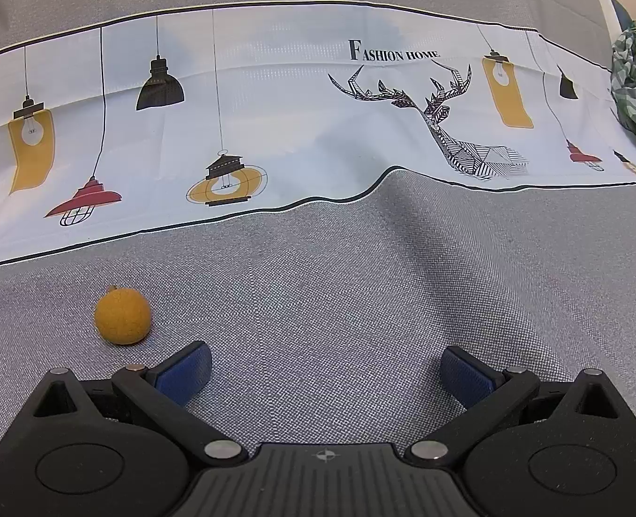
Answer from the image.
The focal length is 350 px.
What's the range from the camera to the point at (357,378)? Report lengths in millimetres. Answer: ~132 mm
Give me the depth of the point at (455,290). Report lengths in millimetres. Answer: ~165 mm
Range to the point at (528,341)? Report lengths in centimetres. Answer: ~13.5 cm
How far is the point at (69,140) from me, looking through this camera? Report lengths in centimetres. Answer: ~30.7 cm
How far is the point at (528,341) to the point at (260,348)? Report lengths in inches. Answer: ~4.7 in
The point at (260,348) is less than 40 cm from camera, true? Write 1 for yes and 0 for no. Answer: 1
